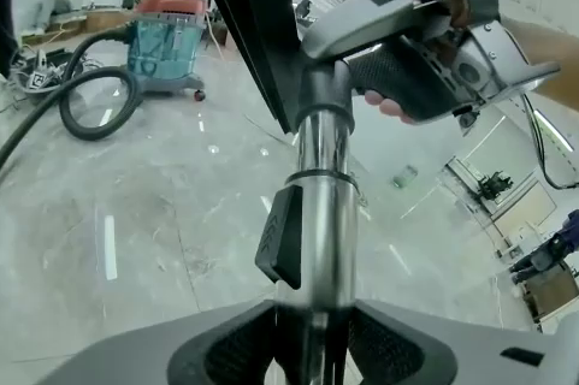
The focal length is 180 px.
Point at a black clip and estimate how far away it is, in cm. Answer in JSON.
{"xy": [284, 240], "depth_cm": 9.2}
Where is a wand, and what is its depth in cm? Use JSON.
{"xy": [323, 221], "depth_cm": 9.5}
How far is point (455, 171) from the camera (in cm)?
409.4
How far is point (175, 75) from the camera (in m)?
0.521
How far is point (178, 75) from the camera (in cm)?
53.7
